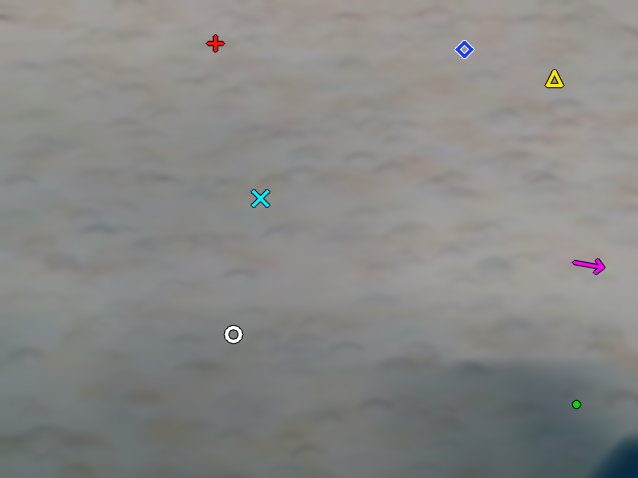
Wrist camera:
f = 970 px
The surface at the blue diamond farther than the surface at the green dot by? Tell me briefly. 5.5 centimeters behind.
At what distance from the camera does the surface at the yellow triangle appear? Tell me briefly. The surface at the yellow triangle sits about 24.7 centimeters away.
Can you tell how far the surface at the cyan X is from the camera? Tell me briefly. Around 21.2 centimeters.
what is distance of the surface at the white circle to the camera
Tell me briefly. It's roughly 19.1 centimeters from the lens.
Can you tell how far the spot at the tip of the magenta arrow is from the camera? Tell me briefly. Its depth is about 21.4 centimeters.
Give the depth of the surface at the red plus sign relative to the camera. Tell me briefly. About 23.7 centimeters from the camera.
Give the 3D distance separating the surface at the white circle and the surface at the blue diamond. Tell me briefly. They're about 10.4 centimeters apart.
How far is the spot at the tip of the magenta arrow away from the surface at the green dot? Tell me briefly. Roughly 3.5 centimeters in a straight line.
